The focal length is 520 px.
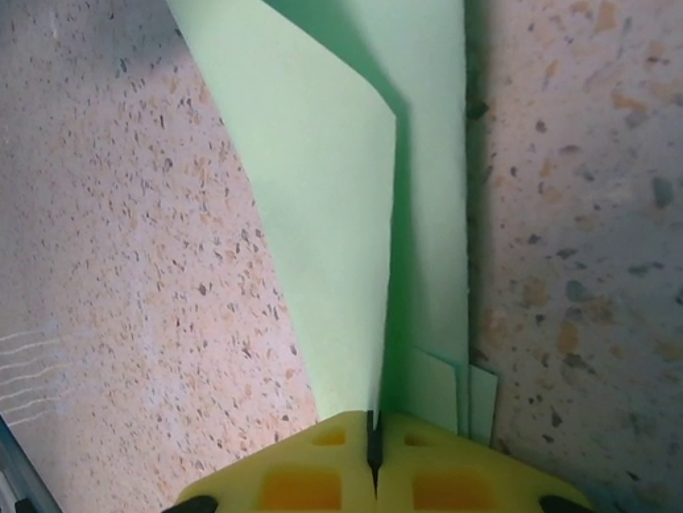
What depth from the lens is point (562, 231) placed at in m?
0.07

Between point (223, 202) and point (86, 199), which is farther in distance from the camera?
point (86, 199)

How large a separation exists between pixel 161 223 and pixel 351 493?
0.12 metres

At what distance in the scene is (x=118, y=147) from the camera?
17.4 cm

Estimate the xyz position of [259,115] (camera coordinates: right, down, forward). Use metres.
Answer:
(-0.017, -0.030, 0.110)

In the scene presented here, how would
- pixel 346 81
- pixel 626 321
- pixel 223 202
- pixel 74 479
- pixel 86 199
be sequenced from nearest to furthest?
pixel 626 321
pixel 346 81
pixel 223 202
pixel 86 199
pixel 74 479

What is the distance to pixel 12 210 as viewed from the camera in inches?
12.79

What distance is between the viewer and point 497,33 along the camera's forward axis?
0.218 ft

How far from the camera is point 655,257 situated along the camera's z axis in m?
0.06

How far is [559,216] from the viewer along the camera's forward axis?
0.06 metres

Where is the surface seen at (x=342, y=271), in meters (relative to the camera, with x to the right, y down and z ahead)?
(0.000, 0.003, 0.098)

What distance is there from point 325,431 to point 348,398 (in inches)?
0.93

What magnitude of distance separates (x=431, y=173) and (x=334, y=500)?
1.90 inches

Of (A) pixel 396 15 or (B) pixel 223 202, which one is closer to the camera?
(A) pixel 396 15

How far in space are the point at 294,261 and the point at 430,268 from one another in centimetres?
3.7

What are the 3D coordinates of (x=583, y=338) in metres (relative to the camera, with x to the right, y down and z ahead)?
(0.031, 0.011, 0.065)

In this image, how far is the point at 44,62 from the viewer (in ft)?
0.73

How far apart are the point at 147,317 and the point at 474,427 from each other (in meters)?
0.13

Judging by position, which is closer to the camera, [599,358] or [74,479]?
[599,358]

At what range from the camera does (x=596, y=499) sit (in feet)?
0.22

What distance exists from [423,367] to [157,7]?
0.12 metres

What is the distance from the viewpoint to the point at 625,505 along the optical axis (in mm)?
64

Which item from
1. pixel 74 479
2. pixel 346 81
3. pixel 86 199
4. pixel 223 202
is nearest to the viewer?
pixel 346 81
